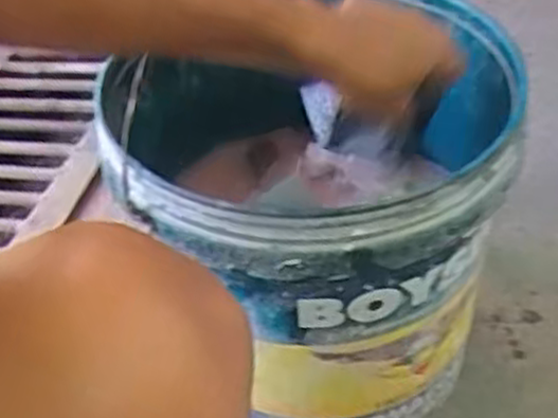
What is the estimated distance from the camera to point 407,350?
60.9 cm

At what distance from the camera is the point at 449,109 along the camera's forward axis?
0.69 m

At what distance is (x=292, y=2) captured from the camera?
20.38 inches

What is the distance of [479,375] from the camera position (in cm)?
78.5

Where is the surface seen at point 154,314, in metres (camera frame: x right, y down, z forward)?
(-0.046, 0.039, 0.299)

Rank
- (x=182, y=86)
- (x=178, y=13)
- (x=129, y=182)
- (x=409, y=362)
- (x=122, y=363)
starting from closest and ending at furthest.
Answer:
(x=122, y=363), (x=178, y=13), (x=129, y=182), (x=409, y=362), (x=182, y=86)

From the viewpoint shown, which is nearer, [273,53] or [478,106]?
[273,53]

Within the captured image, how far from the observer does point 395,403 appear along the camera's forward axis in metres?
0.66

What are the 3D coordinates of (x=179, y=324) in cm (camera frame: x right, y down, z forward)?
(-3.7, 4.2, 30.2)

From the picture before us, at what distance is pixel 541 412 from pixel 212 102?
40.9 centimetres

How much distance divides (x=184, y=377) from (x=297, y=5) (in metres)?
0.29

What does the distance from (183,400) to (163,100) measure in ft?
1.59

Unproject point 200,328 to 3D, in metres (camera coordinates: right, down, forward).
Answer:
(-0.030, 0.045, 0.310)

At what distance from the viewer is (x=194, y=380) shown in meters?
0.31

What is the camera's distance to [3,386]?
313mm

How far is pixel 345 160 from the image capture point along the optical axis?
0.69 meters

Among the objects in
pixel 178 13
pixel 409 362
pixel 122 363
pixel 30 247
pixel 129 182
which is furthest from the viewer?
pixel 409 362

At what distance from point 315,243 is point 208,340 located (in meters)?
0.19

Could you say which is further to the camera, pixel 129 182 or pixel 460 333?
pixel 460 333

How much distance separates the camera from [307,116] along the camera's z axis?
76.3cm

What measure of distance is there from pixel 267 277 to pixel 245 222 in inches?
1.73

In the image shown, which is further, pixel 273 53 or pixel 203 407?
pixel 273 53

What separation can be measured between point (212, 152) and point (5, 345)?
482mm
